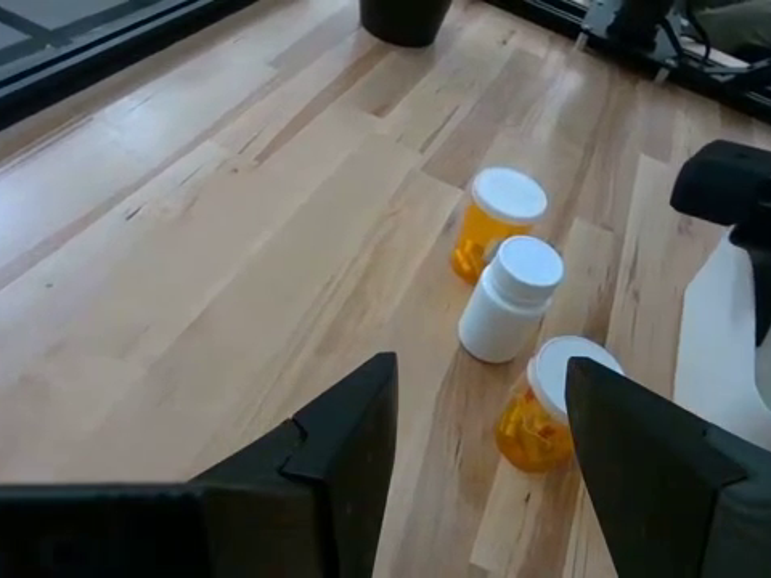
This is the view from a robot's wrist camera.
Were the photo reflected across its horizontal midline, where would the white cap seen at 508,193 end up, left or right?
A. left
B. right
B.
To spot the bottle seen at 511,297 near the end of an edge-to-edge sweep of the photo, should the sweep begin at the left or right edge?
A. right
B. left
B.
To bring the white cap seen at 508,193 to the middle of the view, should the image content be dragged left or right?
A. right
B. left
B.
